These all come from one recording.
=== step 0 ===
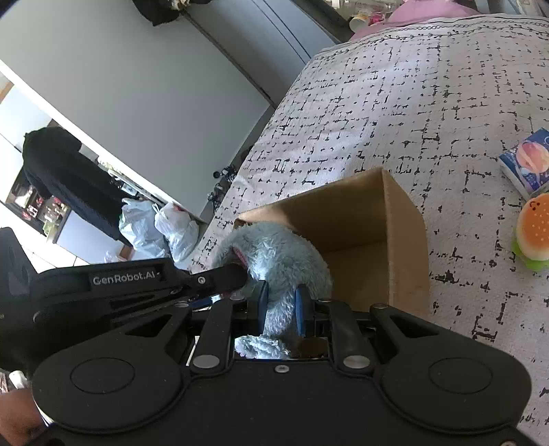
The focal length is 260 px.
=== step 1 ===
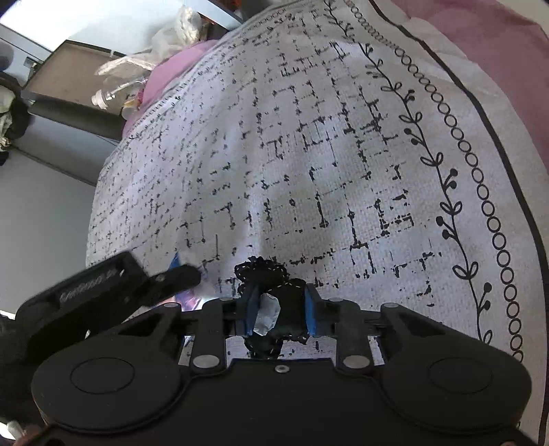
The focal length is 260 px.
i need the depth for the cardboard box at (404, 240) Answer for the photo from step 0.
About 14.3 cm from the camera.
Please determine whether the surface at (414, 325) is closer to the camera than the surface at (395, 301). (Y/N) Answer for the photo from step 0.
Y
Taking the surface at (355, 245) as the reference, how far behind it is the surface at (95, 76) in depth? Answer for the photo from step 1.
It's 44.6 cm deeper.
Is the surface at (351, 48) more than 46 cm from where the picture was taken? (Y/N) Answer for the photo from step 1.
N
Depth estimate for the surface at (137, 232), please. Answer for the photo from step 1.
34.9 cm or so.
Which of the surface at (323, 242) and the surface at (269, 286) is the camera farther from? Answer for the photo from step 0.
Farther: the surface at (323, 242)
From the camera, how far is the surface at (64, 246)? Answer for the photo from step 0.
It's about 175.2 cm away.
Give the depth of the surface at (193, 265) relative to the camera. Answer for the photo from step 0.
It's 42.2 cm away.
